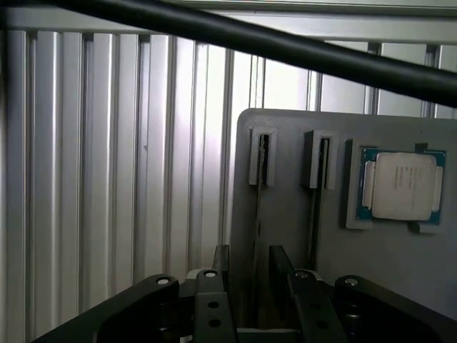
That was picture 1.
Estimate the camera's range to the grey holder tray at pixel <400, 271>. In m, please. 0.191
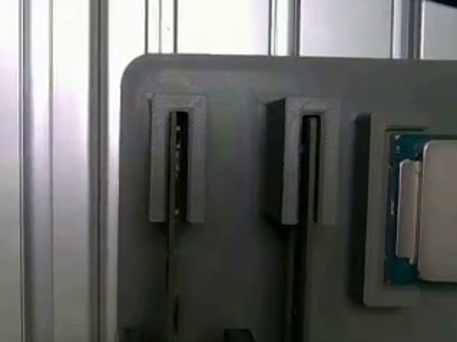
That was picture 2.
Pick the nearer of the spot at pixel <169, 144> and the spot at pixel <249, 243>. spot at pixel <169, 144>
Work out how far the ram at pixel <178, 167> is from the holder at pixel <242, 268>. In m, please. 0.044
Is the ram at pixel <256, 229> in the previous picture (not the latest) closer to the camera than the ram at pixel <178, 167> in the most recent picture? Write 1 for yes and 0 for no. 0
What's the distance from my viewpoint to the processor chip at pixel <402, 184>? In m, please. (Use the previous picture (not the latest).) 0.175
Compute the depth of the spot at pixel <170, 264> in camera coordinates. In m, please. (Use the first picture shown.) 0.204
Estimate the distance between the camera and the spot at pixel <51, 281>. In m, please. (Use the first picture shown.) 0.207
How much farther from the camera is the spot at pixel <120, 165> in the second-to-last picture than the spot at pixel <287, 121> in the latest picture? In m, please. 0.045
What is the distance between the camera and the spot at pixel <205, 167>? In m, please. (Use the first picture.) 0.200
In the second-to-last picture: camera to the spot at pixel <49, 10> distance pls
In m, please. 0.197
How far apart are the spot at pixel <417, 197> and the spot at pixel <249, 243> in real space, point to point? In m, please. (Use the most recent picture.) 0.051
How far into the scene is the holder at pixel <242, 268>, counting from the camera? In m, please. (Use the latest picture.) 0.179
